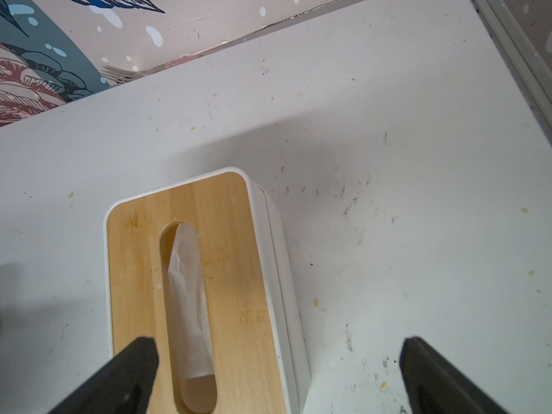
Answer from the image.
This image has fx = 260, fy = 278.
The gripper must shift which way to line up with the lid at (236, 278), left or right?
Left
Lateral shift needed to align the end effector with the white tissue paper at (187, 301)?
Left by 2.5 inches
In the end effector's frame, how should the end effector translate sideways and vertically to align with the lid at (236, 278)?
Left by 1.0 inches, down by 1.2 inches
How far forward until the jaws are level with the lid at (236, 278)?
About 2.7 inches
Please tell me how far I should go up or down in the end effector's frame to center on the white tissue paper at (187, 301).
Down by 2.0 inches
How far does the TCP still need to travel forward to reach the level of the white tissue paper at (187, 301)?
About 2.8 inches
